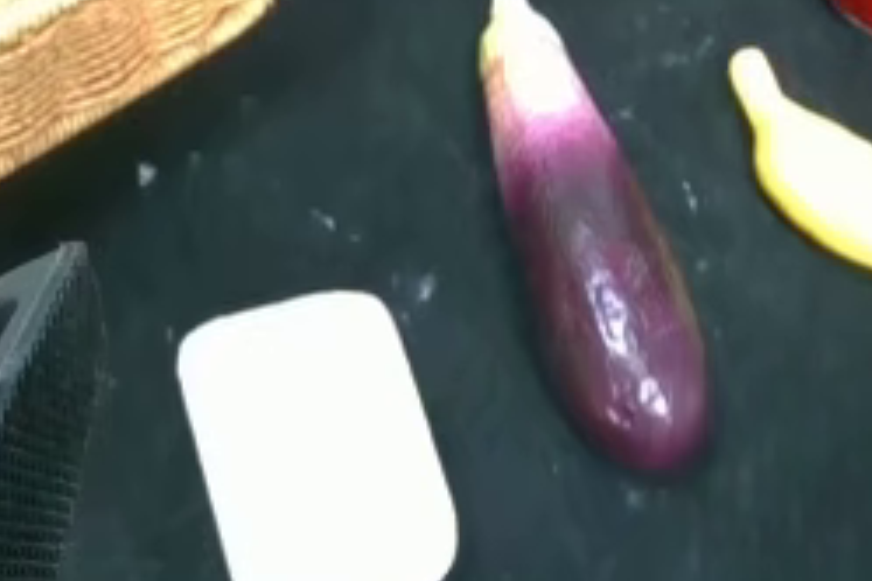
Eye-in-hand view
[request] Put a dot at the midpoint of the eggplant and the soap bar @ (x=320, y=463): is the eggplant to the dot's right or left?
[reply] right
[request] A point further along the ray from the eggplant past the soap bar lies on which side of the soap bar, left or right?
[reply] left
